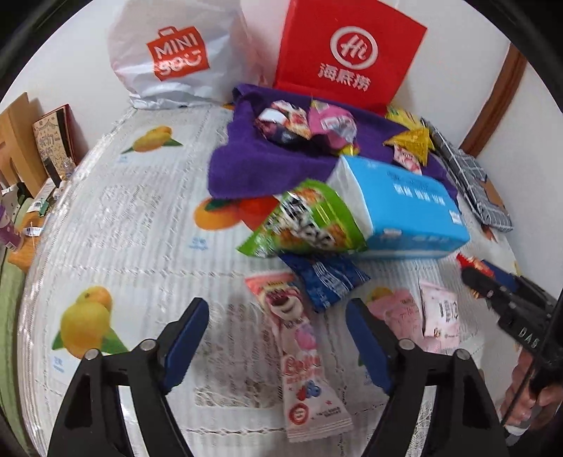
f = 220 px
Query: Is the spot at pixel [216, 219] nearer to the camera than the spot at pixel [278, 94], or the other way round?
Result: The spot at pixel [216, 219] is the nearer one.
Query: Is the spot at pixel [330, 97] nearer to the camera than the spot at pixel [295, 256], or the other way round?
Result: The spot at pixel [295, 256] is the nearer one.
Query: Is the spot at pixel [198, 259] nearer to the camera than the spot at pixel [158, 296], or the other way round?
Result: The spot at pixel [158, 296] is the nearer one.
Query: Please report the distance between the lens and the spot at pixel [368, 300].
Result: Roughly 6.6 in from the viewpoint.
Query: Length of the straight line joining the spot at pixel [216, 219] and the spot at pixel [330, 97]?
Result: Approximately 12.5 in.
